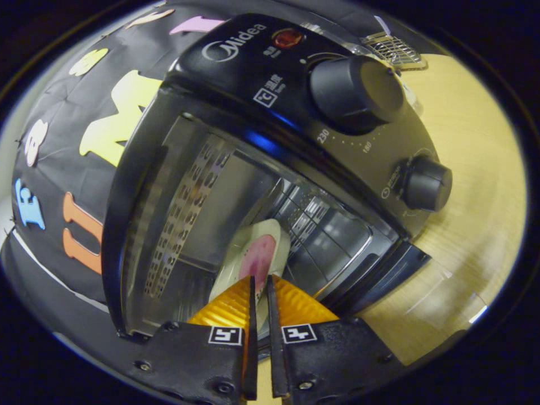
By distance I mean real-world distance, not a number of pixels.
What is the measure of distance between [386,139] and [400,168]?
21 mm

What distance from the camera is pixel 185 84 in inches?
1.76

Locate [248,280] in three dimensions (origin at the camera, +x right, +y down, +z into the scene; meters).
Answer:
(-0.016, 0.070, 0.131)

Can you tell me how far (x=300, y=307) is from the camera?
9.0 cm

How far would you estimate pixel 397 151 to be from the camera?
0.230 ft

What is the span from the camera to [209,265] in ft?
1.19

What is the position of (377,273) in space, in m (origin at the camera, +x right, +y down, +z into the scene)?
(0.085, 0.061, 0.115)

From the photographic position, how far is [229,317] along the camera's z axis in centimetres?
7.8

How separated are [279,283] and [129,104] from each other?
0.56 metres

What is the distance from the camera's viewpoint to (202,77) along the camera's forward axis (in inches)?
1.74

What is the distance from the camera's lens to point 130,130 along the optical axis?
0.34 metres

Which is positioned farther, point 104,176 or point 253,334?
point 104,176

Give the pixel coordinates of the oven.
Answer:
[254, 140]

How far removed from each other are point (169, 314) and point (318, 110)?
286mm

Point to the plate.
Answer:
(254, 256)

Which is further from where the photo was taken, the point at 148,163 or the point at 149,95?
the point at 149,95

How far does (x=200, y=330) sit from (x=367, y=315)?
14.4 cm

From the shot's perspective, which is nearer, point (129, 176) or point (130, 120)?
point (129, 176)

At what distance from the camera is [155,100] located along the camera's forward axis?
0.155ft
